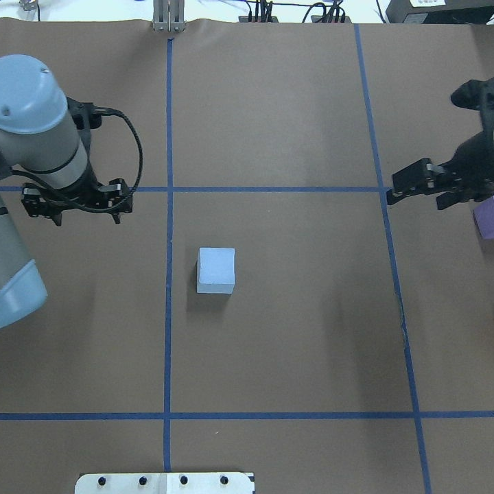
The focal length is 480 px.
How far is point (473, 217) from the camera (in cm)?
88.8
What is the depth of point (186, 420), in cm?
75.5
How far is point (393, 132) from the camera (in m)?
0.945
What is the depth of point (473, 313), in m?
0.824
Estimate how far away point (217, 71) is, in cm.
99.3
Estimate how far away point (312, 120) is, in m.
0.960
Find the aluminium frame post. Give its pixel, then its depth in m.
(168, 16), 0.991 m
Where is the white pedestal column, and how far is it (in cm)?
(85, 482), 70.9 cm
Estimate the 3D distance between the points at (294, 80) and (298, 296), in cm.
45.9
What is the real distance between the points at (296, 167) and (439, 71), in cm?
39.1
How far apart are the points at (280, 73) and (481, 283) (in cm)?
55.2
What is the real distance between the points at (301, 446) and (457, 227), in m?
0.490
